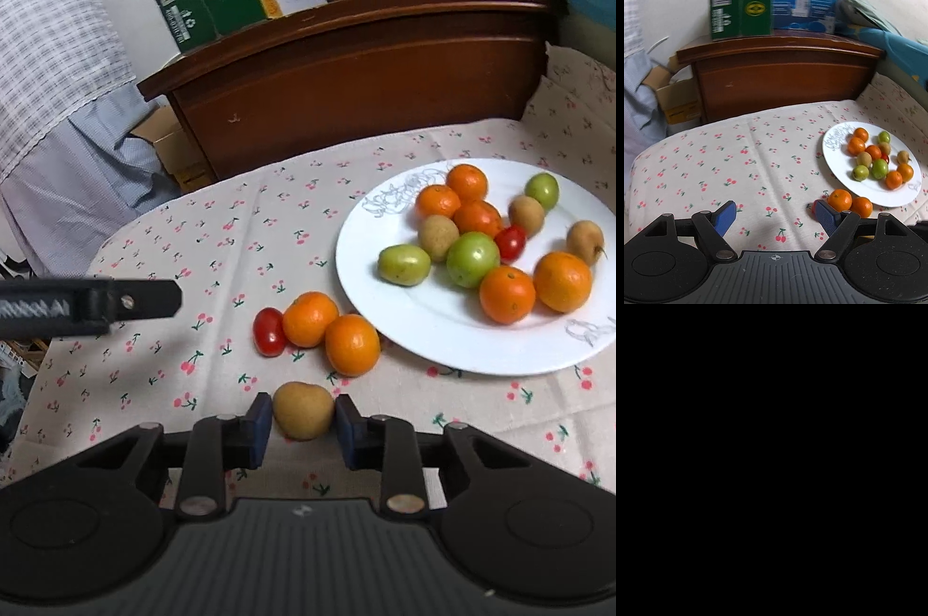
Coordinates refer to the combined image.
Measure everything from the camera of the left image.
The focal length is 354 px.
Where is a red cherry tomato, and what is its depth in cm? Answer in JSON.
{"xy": [269, 332], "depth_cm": 20.5}
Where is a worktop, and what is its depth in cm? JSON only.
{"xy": [221, 265], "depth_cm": 28.9}
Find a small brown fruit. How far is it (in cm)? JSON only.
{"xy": [302, 409], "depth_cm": 14.0}
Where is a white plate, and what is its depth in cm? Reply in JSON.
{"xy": [457, 341], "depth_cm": 16.2}
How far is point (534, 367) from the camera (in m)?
0.136
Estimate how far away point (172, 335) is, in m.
0.255
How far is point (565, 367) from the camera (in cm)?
12.8
